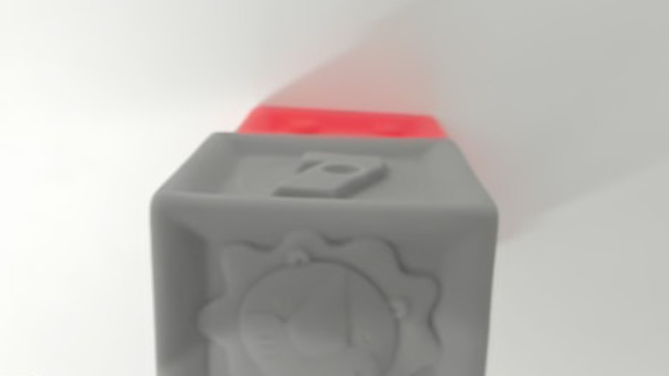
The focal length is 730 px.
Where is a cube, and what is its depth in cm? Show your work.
Pixel: (325, 261)
Edges: (157, 312), (489, 319)
Size in the image = √((489 − 157)² + (319 − 312)²) = 332 px
True size ≈ 5.4 cm
Depth = focal length × true size ÷ size in the image = 730 × 5.4 ÷ 332 = 11.9 cm
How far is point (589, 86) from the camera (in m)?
0.214
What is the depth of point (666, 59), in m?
0.212
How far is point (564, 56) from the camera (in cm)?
21.2
